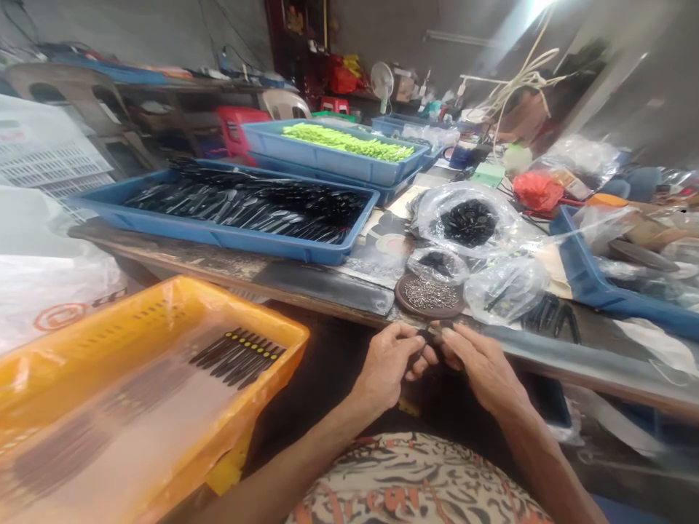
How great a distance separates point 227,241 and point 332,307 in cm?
22.8

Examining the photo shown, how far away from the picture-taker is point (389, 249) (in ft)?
1.552

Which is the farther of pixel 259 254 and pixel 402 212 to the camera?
pixel 402 212

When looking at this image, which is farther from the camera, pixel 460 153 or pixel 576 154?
pixel 460 153

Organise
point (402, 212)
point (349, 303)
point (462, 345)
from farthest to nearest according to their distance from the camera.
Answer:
1. point (402, 212)
2. point (349, 303)
3. point (462, 345)

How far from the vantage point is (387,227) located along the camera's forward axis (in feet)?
1.770

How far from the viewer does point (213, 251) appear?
44.3cm

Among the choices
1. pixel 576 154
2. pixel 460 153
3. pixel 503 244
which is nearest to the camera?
pixel 503 244

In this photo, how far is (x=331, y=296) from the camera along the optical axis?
0.353 m

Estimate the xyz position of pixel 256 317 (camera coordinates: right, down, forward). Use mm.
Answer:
(-187, 152, 513)

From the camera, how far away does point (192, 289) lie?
1.888 feet

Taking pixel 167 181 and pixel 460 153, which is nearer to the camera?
pixel 167 181

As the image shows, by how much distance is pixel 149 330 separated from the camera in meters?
0.585

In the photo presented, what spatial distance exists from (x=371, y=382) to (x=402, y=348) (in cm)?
5.1

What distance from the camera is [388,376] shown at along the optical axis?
0.216 m

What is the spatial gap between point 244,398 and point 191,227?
355 millimetres

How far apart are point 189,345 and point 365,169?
0.742 metres

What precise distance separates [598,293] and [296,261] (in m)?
0.519

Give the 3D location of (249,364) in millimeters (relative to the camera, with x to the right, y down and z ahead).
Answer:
(-244, 342, 625)

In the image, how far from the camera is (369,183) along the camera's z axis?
569 mm

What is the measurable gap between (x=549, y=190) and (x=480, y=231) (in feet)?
1.913

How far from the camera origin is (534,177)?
0.761 m

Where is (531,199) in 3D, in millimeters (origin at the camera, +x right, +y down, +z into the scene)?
(668, -310, 746)
